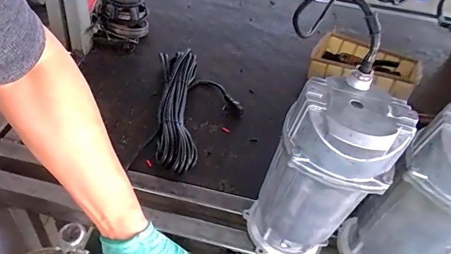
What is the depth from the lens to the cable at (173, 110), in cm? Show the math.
Edge pixels: (195, 54), (161, 165)
True size parallel to the image plane ≈ 25.4 cm
Apparent size = √((195 - 161)² + (165 - 54)²) = 116 px
Focal length ≈ 340 px
Distance from the camera = focal length × true size / apparent size = 340 × 25.4 / 116 = 74.4 cm
